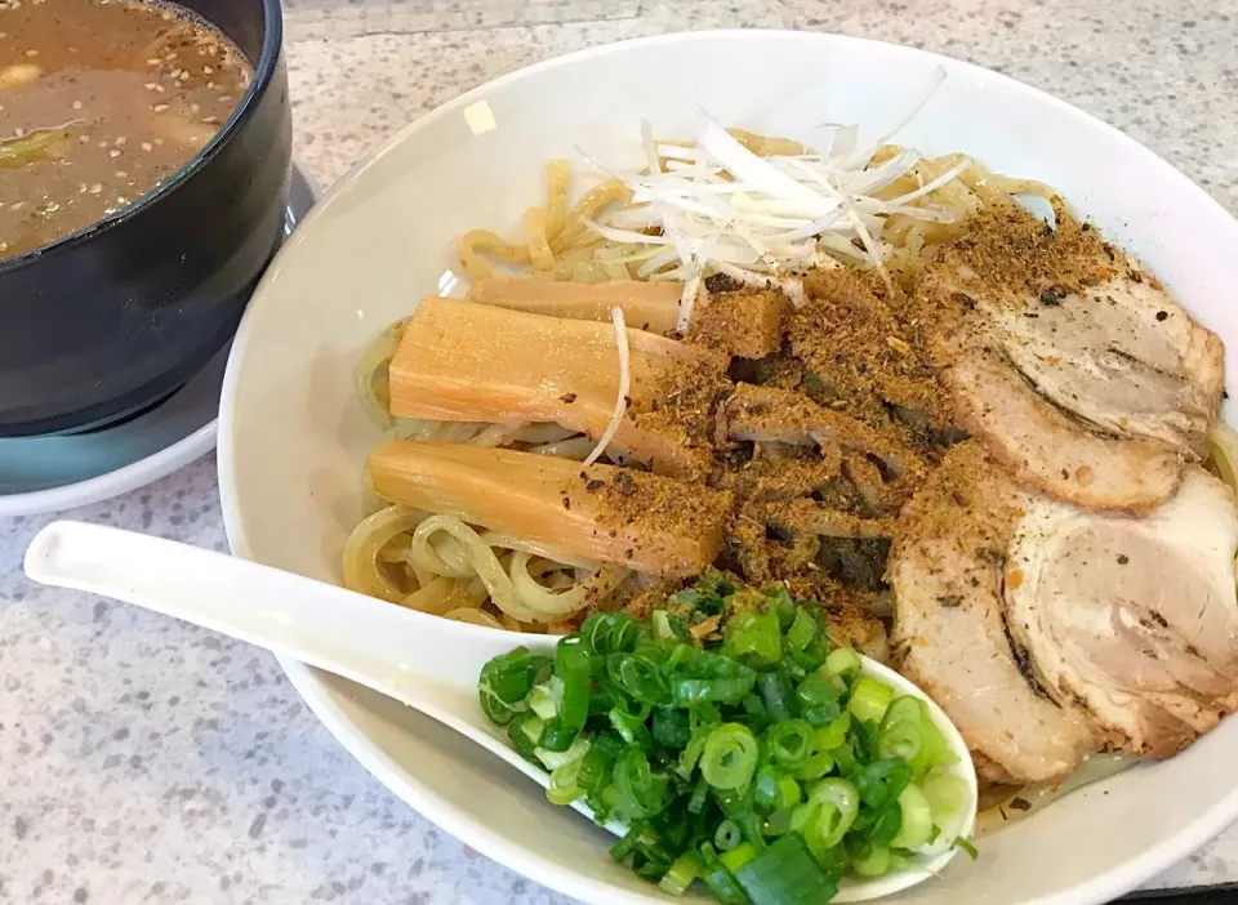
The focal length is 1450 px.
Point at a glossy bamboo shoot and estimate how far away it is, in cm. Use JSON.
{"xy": [561, 502], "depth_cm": 25.7}
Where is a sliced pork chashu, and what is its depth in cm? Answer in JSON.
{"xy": [975, 625], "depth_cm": 24.7}
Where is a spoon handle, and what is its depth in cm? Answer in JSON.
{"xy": [276, 610], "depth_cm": 23.5}
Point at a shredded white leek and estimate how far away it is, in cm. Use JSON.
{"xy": [766, 205], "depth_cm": 30.3}
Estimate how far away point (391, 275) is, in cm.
29.9
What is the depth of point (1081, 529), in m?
0.26
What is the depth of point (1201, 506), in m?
0.26
